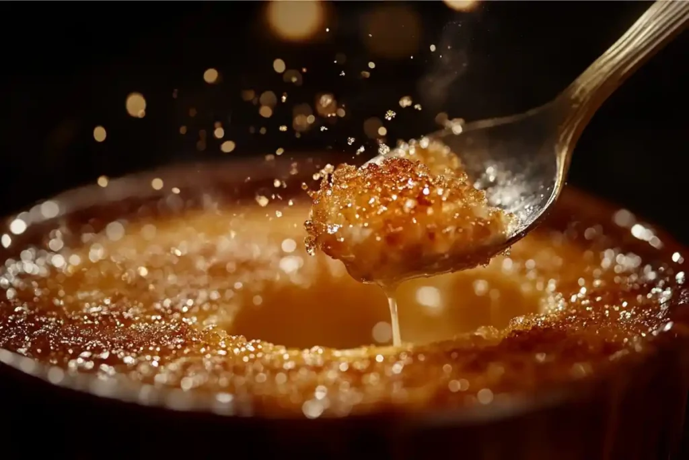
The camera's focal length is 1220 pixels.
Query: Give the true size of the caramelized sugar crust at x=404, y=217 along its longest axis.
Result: It comes to about 2.9 centimetres.
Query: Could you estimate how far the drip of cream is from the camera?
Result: Looks like 18.5 centimetres.
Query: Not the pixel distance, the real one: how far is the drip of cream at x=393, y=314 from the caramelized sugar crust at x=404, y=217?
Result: Close to 1.8 centimetres.
